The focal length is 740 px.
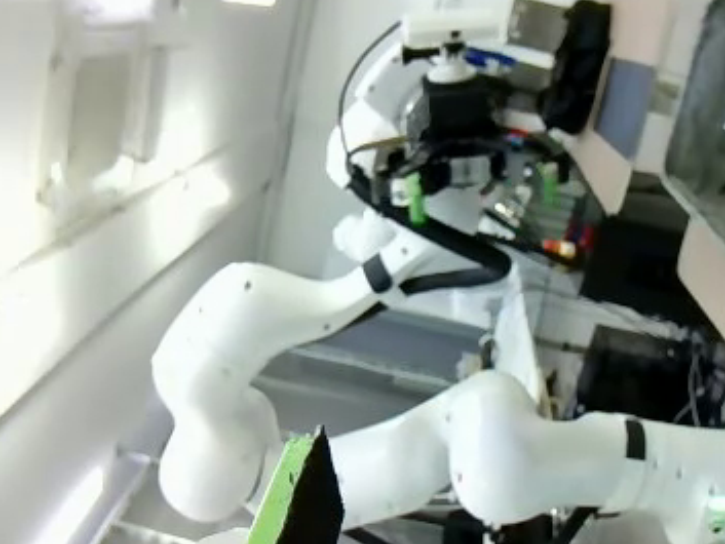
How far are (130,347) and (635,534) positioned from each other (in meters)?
2.49

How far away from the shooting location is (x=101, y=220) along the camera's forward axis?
3.04m

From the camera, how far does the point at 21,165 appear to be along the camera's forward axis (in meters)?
2.37

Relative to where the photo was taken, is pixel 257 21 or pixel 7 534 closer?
pixel 7 534

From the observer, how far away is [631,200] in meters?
1.76

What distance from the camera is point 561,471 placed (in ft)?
2.52

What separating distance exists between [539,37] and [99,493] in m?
3.98

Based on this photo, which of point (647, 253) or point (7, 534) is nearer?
point (647, 253)

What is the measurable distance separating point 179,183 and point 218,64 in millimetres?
709

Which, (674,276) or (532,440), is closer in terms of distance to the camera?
(532,440)

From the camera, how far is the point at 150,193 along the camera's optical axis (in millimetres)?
3483

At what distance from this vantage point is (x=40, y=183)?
251.4cm

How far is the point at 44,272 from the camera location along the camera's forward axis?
2639 millimetres

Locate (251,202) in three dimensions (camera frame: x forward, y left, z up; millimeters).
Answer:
(5227, 780, 480)

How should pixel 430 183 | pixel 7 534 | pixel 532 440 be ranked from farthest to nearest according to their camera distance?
pixel 7 534
pixel 532 440
pixel 430 183

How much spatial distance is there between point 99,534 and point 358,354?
2.17 metres

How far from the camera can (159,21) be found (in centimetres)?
314.3

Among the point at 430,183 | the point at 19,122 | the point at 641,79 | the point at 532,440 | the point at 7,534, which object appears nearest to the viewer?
the point at 430,183

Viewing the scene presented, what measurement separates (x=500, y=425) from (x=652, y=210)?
1167 millimetres

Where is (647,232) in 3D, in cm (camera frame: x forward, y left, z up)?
(175.0, -69.3, 9.4)

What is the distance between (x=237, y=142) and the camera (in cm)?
454.3

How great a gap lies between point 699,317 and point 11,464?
8.048 feet

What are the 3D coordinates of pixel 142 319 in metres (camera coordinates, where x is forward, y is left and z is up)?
(3.744, 1.124, -0.242)
